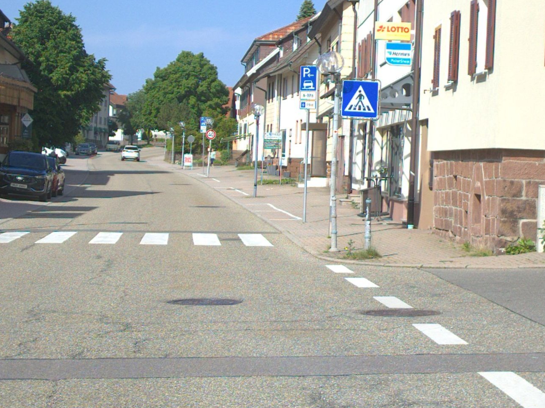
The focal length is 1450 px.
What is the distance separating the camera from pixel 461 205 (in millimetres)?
28394

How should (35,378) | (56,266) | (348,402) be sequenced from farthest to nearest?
1. (56,266)
2. (35,378)
3. (348,402)

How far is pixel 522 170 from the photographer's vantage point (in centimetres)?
2257

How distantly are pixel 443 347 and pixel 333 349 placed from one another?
35.9 inches

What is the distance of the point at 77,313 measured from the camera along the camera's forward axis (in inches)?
568

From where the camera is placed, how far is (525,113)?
880 inches

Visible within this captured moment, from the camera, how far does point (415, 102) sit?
112 ft

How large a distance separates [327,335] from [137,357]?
2025mm

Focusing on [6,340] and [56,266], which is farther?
[56,266]

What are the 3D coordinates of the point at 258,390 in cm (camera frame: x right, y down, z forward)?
(-9, 121, 950)

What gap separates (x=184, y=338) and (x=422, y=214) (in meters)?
20.1

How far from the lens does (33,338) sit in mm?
12336

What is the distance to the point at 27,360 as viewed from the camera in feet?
36.0

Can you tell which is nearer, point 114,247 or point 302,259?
point 302,259

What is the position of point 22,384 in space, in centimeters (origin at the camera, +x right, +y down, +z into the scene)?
(-169, 121, 979)

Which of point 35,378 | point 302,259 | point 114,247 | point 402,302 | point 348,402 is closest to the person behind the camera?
point 348,402

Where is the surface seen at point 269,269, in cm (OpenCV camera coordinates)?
(-5, 93, 2050)

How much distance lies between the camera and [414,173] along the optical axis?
34867 mm

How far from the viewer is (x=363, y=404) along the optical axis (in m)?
9.03

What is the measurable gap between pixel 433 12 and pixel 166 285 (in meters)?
16.0

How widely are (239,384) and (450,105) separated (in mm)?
19934

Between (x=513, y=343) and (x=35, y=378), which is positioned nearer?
(x=35, y=378)

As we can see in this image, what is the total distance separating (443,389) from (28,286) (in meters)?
8.96
